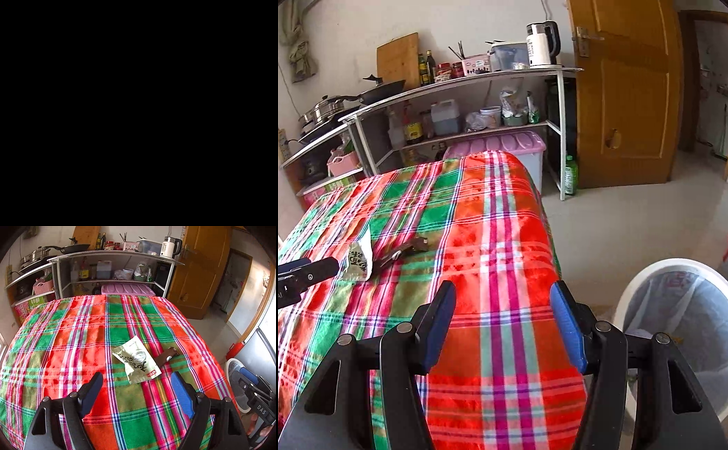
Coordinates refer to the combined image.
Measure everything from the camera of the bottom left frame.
The actual distance between the pink lidded box located at (127,288) and the pale green snack wrapper located at (137,359) is close to 0.984 meters.
The metal shelf located at (110,255) and the plaid tablecloth located at (72,336) differ in depth, and the closer of them is the plaid tablecloth.
From the viewpoint of this photo, the brown wrapper located at (166,355) is 0.191 meters away.
The plaid tablecloth located at (72,336) lies at a distance from the surface at (144,313) of about 0.207 meters.
The pink lidded box located at (127,288) lies at roughly 0.965 meters from the camera.
The 3D distance between the metal shelf located at (110,255) and the brown wrapper located at (166,355) comes to 1.234 meters.
